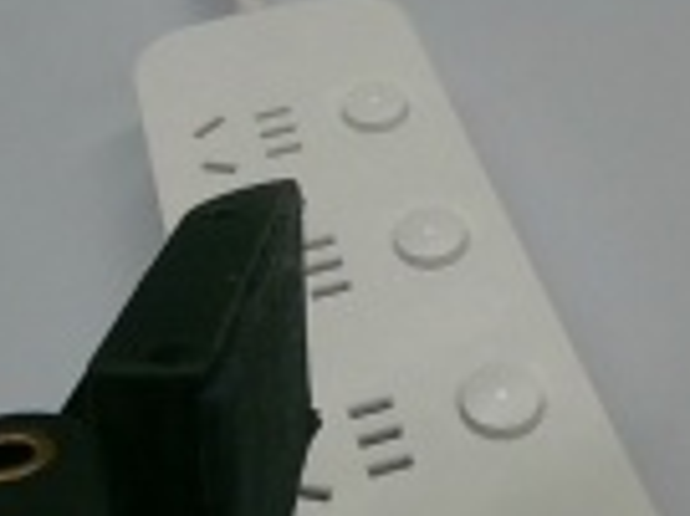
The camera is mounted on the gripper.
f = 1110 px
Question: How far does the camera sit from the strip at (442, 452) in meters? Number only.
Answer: 0.190

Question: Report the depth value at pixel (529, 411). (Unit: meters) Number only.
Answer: 0.192

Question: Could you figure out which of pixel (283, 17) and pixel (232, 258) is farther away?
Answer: pixel (283, 17)

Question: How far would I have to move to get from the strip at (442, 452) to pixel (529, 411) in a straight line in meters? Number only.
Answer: 0.017

